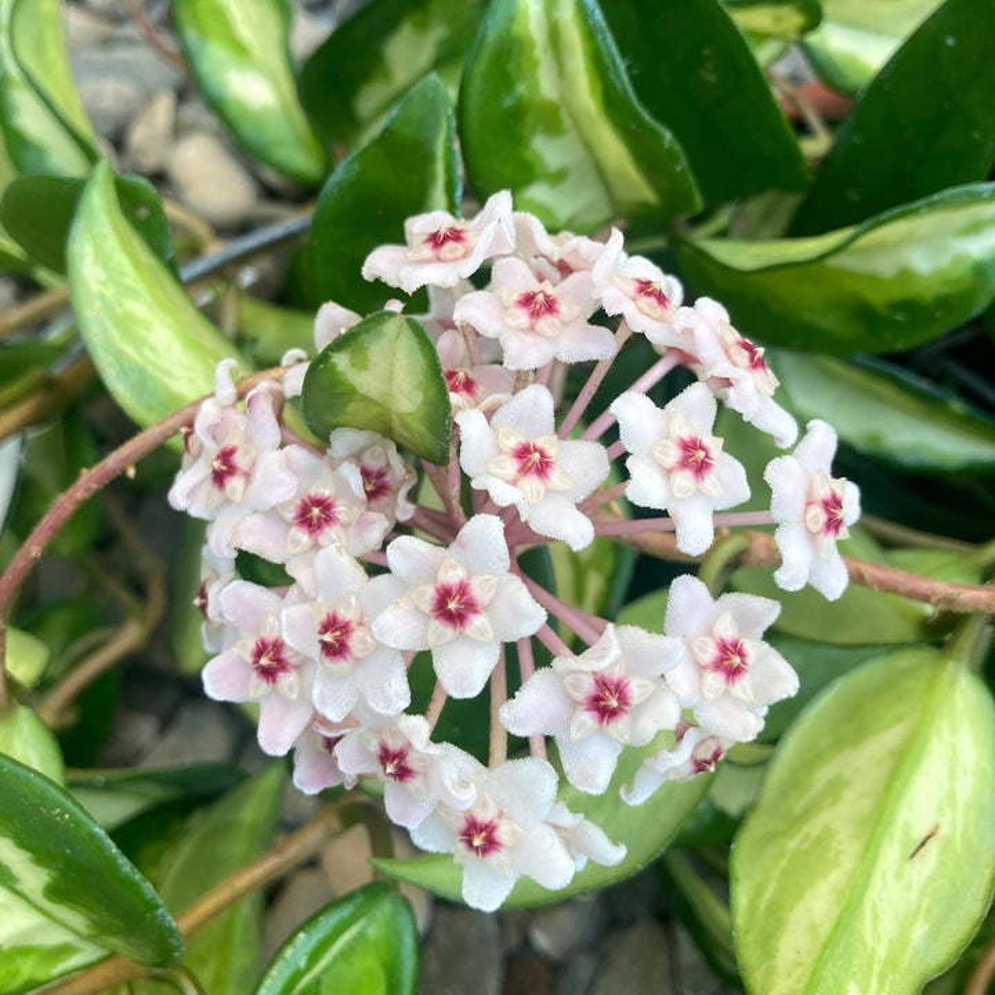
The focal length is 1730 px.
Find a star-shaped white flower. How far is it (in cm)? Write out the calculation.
Pixel: (811, 513)
Edges: (810, 422), (816, 589)
Apparent span = sqrt((816 - 810)**2 + (589 - 422)**2) = 167 px
Actual span ~ 1.7 cm
Distance = focal length * actual span / apparent span = 1730 * 1.7 / 167 = 17.6 cm
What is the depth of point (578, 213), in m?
0.223
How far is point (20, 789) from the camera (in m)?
0.176
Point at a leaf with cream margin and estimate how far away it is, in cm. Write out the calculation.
Pixel: (136, 311)
Edges: (83, 192), (183, 405)
Apparent span = sqrt((183 - 83)**2 + (405 - 192)**2) = 235 px
Actual span ~ 2.8 cm
Distance = focal length * actual span / apparent span = 1730 * 2.8 / 235 = 20.6 cm
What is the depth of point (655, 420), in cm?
17.5
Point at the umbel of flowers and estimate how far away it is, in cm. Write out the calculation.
Pixel: (474, 531)
Edges: (314, 791), (679, 288)
Apparent span = sqrt((679 - 314)**2 + (791 - 288)**2) = 621 px
Actual span ~ 6.3 cm
Distance = focal length * actual span / apparent span = 1730 * 6.3 / 621 = 17.6 cm
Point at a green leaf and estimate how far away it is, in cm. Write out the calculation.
Pixel: (597, 810)
Edges: (393, 876), (708, 788)
Apparent span = sqrt((708 - 393)**2 + (876 - 788)**2) = 327 px
Actual span ~ 3.7 cm
Distance = focal length * actual span / apparent span = 1730 * 3.7 / 327 = 19.6 cm
